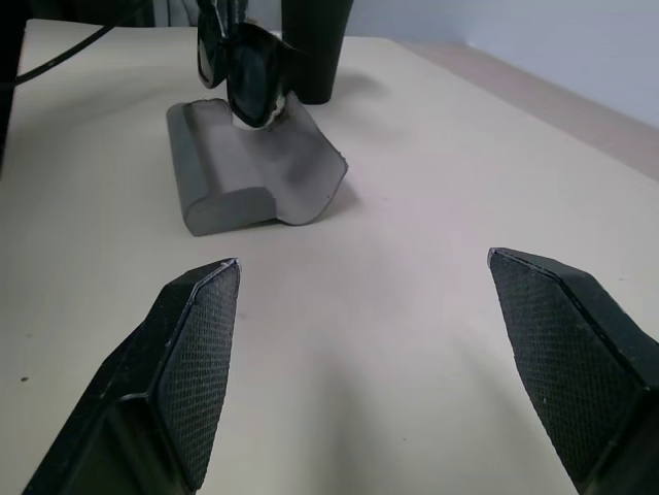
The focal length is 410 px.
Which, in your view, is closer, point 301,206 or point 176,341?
point 176,341

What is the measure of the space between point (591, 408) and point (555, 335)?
0.044ft

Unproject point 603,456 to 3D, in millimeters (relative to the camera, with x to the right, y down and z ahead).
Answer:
(44, 32, 62)

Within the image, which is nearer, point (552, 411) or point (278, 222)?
point (552, 411)

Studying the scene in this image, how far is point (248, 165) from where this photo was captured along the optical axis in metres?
0.278

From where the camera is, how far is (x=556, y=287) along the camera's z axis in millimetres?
73

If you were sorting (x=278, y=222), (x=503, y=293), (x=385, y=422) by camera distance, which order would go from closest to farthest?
1. (x=503, y=293)
2. (x=385, y=422)
3. (x=278, y=222)

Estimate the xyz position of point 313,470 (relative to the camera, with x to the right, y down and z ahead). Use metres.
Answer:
(-0.004, 0.082, 0.148)

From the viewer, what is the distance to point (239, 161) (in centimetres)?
27.8

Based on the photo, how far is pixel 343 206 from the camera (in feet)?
0.969

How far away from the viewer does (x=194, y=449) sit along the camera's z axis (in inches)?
2.69

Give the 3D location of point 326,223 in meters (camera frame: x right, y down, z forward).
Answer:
(0.002, -0.016, 0.278)

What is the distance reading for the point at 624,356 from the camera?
5.9 centimetres

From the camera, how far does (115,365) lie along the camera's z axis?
6.1 centimetres

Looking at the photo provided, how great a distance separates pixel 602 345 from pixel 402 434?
11.7cm

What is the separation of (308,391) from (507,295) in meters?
0.105

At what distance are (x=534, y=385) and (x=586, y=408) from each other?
0.049 ft

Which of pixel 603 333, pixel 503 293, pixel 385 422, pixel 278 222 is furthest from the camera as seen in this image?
pixel 278 222

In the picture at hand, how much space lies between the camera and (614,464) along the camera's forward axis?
2.40 inches

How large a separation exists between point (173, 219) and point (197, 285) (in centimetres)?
19.9

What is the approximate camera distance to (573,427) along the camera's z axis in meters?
0.069

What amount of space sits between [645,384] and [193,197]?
230 mm
